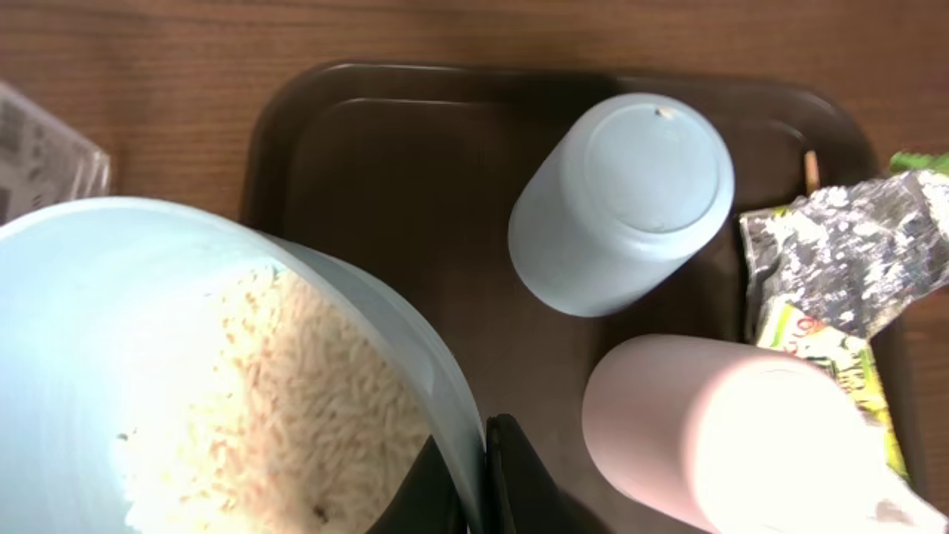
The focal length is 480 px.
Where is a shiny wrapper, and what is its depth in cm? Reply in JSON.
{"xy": [845, 249], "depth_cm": 20.3}
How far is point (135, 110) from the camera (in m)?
0.243
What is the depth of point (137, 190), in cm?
23.5
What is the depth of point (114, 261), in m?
0.106
